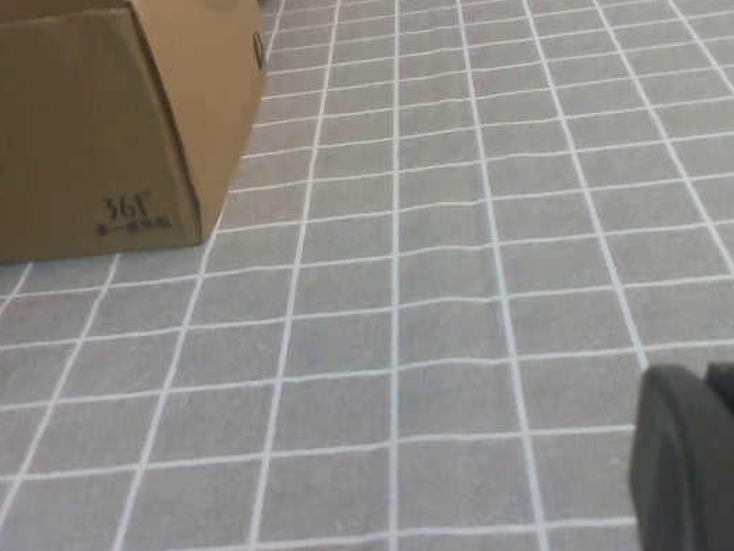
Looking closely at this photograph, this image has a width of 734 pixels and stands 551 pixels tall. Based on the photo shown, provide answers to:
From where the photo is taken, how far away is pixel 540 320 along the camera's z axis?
1.166 feet

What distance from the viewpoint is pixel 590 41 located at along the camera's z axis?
0.564 meters

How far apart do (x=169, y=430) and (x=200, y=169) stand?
14.1 cm

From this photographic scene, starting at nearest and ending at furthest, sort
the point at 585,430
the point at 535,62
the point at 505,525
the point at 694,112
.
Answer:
the point at 505,525 → the point at 585,430 → the point at 694,112 → the point at 535,62

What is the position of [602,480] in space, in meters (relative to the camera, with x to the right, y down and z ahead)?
(0.080, 0.070, 0.288)

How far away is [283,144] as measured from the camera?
510 millimetres

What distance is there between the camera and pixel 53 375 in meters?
0.371

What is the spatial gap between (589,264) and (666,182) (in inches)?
3.10

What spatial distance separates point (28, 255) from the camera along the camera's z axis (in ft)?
1.449

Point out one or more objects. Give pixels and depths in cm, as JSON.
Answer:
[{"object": "box", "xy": [63, 133], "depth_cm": 39.3}]

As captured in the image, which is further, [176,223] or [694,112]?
[694,112]

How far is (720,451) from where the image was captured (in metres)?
0.093

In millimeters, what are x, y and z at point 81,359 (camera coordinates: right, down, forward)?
(-127, 37, 377)

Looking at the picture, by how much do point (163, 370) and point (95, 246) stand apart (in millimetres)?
106

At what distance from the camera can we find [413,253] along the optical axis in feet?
1.327

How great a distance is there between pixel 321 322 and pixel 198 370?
57 millimetres

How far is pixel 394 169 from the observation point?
469 millimetres

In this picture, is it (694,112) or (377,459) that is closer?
(377,459)
